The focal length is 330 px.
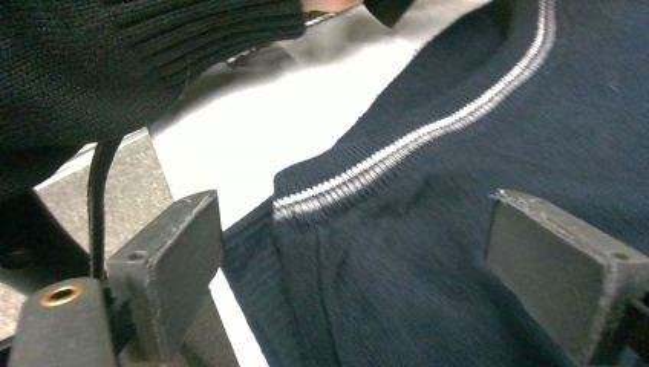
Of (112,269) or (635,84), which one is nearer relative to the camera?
(112,269)

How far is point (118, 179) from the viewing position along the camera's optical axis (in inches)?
40.16

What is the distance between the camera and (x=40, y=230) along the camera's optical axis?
0.283 metres

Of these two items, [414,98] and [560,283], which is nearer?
[560,283]

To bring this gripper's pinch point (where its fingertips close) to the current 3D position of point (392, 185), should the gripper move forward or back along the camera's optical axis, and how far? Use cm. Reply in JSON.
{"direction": "forward", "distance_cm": 2.2}

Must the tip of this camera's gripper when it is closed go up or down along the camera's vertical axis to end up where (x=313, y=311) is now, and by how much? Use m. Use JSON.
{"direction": "down", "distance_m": 0.038}

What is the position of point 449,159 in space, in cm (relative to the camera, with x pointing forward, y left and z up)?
(14.6, -5.5, 1.0)

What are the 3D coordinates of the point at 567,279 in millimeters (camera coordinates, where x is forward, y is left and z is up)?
(66, -49, -19)

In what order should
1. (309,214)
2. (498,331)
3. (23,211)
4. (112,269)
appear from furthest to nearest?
(23,211), (309,214), (498,331), (112,269)

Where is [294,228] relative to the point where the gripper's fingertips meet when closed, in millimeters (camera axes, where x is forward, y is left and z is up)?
(15, 20, -11)

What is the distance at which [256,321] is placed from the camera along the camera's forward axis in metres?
0.115

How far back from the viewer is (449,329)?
0.107 metres

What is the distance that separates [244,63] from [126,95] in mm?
76

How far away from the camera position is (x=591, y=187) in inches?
5.16

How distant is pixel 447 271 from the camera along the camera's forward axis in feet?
0.383

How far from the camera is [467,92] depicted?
16.8 cm

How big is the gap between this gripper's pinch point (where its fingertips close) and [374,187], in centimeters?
2.5

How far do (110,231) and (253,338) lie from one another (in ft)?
3.255

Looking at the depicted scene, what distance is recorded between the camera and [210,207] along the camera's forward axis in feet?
0.284

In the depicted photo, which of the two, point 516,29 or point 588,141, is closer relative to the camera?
point 588,141

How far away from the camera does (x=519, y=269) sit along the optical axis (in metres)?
0.079

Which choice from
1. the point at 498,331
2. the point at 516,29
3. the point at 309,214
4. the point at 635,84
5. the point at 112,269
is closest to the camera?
the point at 112,269

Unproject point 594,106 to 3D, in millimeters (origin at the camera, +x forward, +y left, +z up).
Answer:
(154, -127, 36)

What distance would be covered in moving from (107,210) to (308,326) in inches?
41.60

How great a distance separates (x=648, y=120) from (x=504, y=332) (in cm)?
12.2

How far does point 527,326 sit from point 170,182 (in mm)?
153

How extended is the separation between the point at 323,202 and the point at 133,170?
1081 mm
